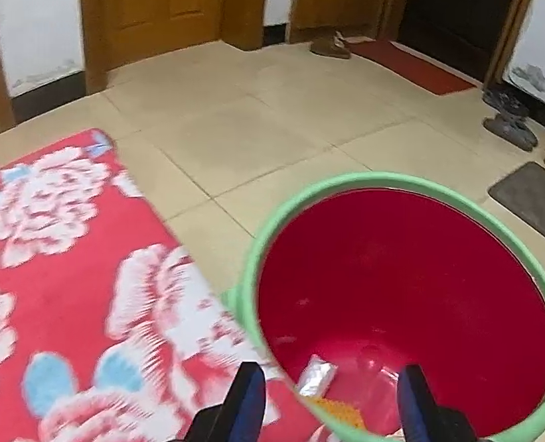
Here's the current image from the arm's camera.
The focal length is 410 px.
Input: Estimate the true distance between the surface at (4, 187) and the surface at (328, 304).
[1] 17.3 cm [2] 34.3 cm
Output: 2
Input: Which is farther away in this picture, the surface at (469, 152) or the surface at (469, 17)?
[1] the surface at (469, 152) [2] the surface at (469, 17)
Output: 2
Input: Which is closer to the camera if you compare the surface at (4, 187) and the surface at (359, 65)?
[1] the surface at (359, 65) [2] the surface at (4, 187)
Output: 2
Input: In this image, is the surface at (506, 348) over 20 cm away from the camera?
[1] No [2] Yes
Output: 2
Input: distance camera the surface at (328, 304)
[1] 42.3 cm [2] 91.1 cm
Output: 1
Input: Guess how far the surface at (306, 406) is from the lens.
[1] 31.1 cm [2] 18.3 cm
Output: 2
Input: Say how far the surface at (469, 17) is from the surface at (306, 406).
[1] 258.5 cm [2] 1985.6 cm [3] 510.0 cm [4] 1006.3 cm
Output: 1
